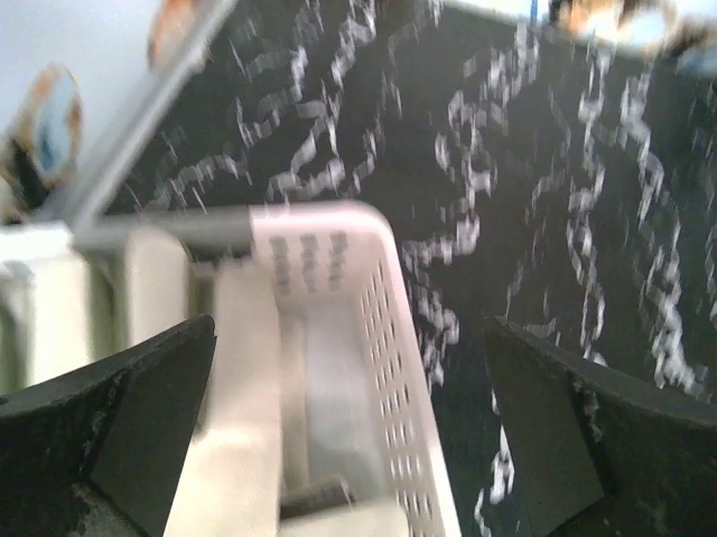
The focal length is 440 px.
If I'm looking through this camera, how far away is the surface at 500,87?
15.1 in.
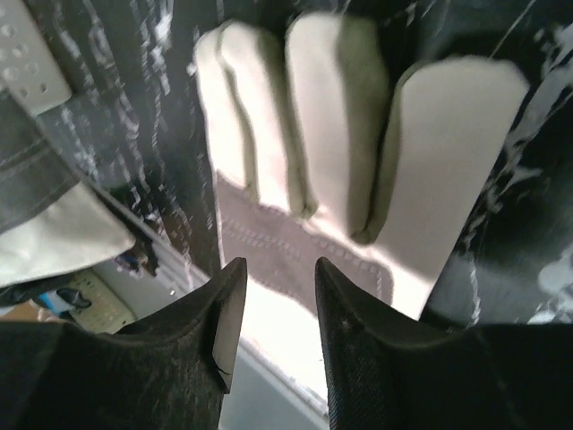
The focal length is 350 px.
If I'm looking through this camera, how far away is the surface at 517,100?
3.5 in.
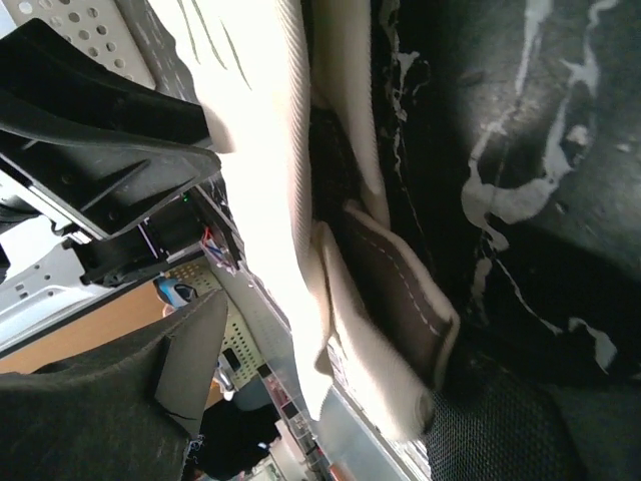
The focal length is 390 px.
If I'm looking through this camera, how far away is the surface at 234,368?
32.8 in.
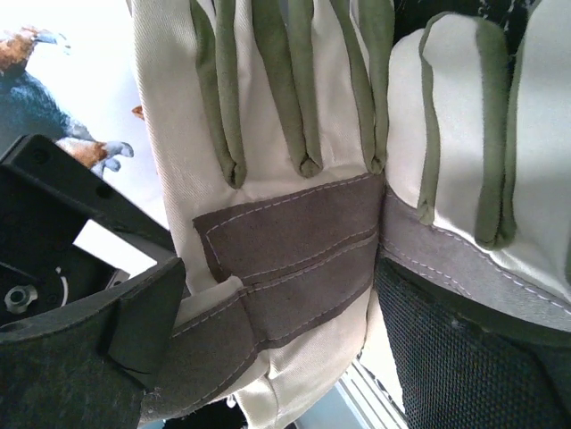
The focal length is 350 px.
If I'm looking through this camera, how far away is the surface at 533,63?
3.9 in.
